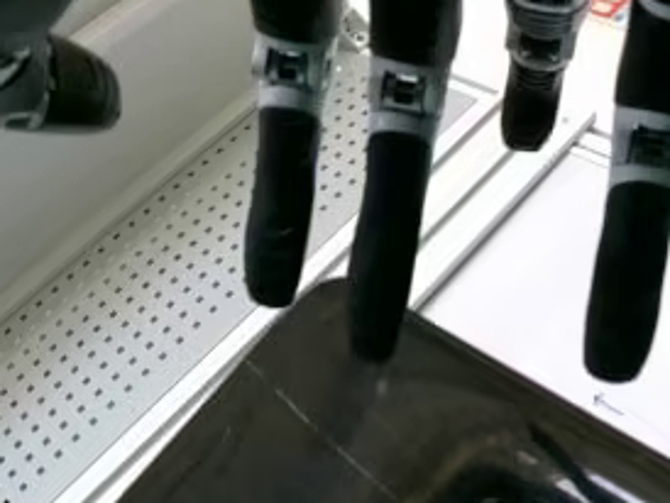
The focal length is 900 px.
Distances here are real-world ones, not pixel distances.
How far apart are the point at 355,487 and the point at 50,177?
2.883ft

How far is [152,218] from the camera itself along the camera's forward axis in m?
1.107

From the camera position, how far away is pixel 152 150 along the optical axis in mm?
1102

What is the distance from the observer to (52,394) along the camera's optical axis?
0.992 metres

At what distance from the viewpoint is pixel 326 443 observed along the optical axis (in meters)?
0.224

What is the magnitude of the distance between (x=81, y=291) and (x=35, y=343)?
8.4 centimetres

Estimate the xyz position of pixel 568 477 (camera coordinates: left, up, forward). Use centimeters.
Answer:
(-5.2, -5.2, 19.6)

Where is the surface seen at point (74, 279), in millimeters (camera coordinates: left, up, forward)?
(319, -38, 1080)

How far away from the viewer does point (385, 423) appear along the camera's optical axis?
0.223m

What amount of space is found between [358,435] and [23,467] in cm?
82.5

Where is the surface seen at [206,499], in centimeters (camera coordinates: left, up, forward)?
(3.3, -6.3, 22.4)

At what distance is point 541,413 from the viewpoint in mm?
211

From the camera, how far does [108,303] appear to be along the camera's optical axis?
3.429 feet

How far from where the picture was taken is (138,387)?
973 millimetres

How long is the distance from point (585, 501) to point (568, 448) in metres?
0.015

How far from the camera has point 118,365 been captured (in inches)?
39.18
